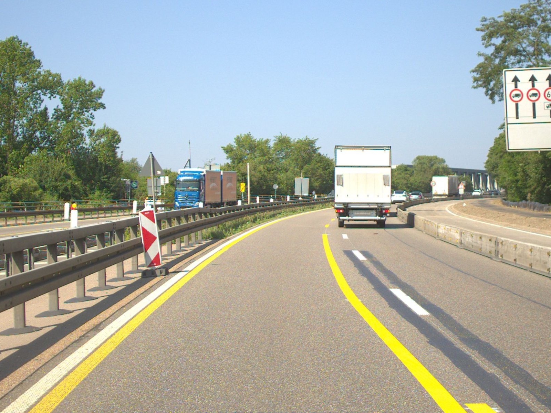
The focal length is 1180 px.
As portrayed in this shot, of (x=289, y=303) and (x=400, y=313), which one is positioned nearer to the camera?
(x=400, y=313)

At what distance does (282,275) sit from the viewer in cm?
2088

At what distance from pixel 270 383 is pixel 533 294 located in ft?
29.2

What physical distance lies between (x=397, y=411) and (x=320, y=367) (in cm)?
206

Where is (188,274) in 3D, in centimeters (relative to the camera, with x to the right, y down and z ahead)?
(-155, 120, 2095)

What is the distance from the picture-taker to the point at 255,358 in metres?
10.6

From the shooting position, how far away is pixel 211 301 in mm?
16083

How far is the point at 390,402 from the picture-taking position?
849 cm

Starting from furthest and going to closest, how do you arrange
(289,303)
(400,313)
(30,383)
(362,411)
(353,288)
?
(353,288)
(289,303)
(400,313)
(30,383)
(362,411)

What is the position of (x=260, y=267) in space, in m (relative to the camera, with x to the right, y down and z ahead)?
(-0.28, 1.18, 22.86)

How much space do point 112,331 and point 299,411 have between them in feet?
16.1

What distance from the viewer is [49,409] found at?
8.13 m

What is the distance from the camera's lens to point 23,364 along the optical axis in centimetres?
1029

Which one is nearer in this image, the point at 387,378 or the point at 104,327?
the point at 387,378

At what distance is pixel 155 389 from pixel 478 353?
3.49 m

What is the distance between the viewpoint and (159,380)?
938cm

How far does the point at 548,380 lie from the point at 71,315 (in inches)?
282

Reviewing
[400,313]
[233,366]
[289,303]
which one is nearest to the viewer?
[233,366]

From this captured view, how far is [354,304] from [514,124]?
46446 mm

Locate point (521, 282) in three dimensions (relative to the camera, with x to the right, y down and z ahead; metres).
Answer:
(4.05, 1.25, 19.46)

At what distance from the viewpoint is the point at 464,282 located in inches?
771

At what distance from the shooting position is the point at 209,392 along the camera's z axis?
8.79 metres

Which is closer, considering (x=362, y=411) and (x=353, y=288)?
(x=362, y=411)
